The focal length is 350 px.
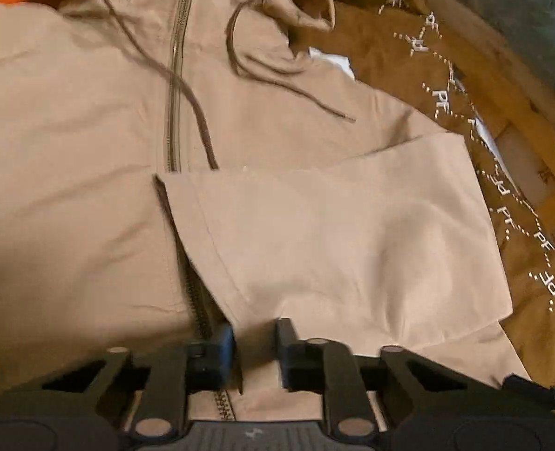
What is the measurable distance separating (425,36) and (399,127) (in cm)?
21.0

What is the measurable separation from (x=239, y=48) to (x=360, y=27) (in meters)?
0.24

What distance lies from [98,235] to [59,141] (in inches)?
2.87

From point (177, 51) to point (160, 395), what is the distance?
268 mm

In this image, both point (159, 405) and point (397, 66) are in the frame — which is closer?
point (159, 405)

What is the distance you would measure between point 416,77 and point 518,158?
0.25 metres

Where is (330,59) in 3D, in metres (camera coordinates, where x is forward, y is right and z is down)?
(0.395, 0.068, -0.207)

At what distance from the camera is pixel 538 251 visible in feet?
1.17

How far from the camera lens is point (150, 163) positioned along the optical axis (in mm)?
218

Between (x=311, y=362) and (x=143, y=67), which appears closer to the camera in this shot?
(x=311, y=362)

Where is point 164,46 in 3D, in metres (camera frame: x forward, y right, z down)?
(0.248, -0.090, -0.150)

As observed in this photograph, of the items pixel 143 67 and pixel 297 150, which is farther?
pixel 297 150

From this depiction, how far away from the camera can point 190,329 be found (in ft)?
0.55

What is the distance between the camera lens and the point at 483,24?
0.50 m

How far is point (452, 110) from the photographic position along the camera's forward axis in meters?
0.44

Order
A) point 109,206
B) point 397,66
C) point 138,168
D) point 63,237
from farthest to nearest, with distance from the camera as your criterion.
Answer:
point 397,66 > point 138,168 > point 109,206 > point 63,237

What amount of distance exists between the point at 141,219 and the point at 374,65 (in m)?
0.37

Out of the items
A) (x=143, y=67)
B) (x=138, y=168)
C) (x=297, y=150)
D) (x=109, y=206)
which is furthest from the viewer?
(x=297, y=150)

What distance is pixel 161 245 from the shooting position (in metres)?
0.19

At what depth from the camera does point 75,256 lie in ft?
0.51

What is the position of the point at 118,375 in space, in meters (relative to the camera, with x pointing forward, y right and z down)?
(0.075, -0.040, 0.038)

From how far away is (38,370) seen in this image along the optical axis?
4.55 inches

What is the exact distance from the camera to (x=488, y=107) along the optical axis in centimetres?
51.4
